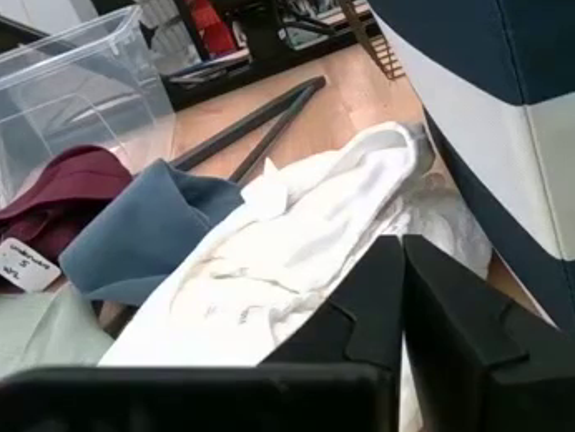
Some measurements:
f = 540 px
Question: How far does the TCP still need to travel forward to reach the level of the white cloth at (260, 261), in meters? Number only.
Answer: 0.172

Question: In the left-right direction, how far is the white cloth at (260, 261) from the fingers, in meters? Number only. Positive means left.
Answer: 0.059

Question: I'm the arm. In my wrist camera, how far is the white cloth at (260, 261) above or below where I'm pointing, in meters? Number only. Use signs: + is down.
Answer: 0.105

